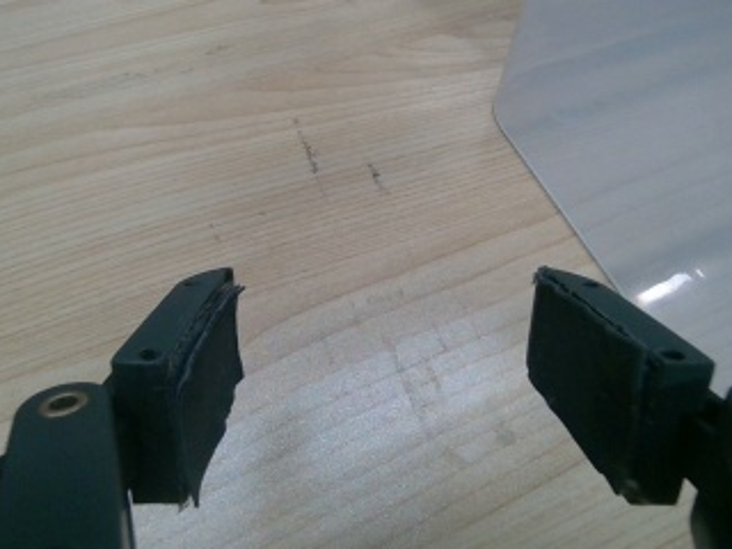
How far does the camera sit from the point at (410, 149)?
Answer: about 8 inches
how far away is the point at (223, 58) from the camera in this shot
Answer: about 9 inches
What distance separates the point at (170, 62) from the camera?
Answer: about 9 inches
